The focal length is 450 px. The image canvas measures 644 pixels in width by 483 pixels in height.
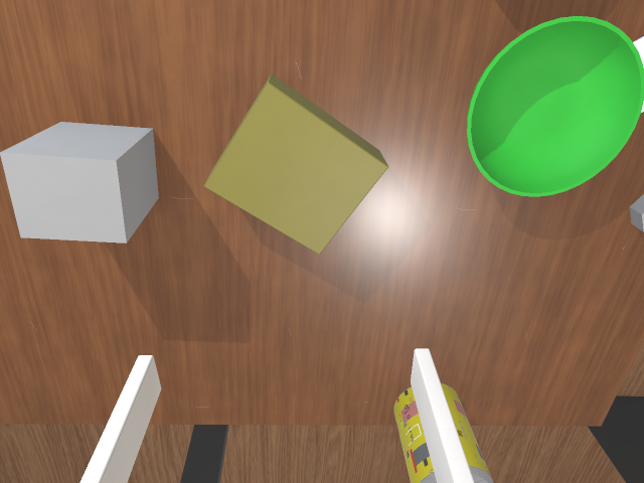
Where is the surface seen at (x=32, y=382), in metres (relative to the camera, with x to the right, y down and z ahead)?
(-0.301, 0.147, 0.472)

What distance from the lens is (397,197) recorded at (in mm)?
395

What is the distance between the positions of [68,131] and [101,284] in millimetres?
152

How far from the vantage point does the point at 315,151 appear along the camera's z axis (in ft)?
1.072

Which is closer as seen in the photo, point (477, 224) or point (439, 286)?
point (477, 224)

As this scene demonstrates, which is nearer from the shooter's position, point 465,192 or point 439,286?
point 465,192

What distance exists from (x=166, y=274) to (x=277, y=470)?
5.972ft

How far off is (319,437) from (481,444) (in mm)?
702

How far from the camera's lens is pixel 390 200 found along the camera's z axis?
1.299 feet

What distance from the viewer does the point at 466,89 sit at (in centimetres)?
35.5

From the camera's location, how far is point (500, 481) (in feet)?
6.810

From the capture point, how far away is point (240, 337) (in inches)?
18.02

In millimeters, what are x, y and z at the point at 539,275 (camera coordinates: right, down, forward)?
(211, 33, 440)

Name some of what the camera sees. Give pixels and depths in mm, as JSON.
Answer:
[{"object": "box", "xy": [296, 167], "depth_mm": 332}, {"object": "can", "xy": [418, 443], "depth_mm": 439}, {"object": "bowl", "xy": [555, 106], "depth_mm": 360}, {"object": "block", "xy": [83, 181], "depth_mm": 290}]

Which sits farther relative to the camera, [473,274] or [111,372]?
[111,372]

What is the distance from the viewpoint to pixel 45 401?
1.593ft

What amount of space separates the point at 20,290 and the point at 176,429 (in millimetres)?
1595

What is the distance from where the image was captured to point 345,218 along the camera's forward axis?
35.3 cm
